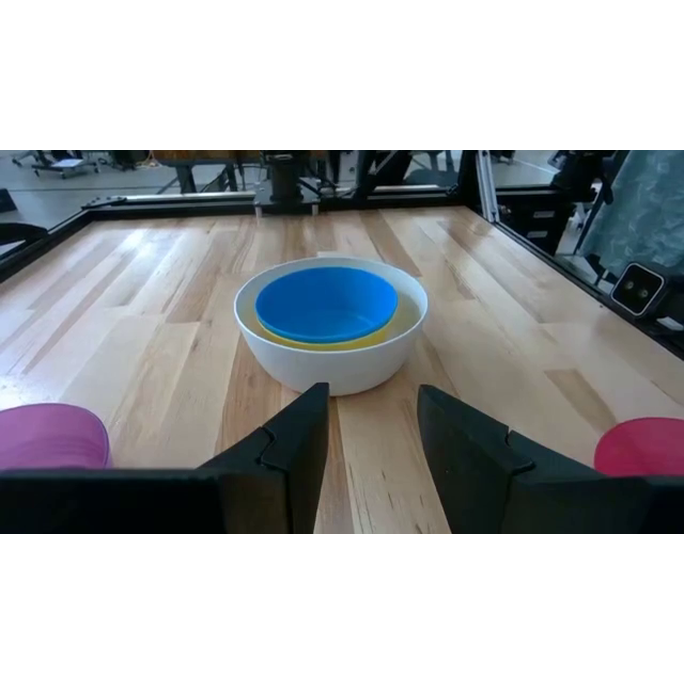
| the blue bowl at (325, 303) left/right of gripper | Left. |
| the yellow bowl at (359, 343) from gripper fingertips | 14.7 centimetres. |
